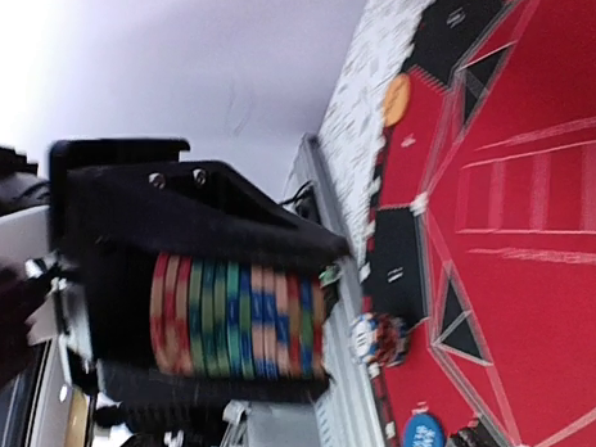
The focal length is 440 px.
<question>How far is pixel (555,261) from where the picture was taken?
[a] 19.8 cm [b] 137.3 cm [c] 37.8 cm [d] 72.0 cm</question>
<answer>a</answer>
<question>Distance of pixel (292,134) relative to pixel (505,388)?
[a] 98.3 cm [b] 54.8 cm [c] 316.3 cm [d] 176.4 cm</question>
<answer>b</answer>
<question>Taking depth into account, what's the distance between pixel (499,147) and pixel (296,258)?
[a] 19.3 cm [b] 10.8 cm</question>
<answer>a</answer>
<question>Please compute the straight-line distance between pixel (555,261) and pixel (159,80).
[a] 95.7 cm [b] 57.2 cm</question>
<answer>b</answer>
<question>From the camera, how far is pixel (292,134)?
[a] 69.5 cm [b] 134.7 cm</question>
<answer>a</answer>
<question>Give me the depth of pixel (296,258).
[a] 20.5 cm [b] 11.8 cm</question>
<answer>b</answer>
